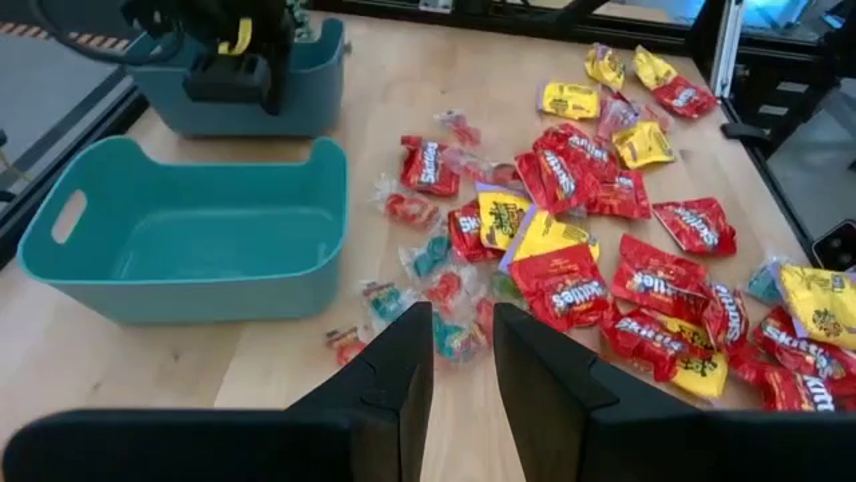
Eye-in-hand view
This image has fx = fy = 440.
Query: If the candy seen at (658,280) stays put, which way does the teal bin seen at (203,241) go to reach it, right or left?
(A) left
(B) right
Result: B
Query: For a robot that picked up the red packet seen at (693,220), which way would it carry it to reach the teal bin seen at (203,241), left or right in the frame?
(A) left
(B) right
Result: A
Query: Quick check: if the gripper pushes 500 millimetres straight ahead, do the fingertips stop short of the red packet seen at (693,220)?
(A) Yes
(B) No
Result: B
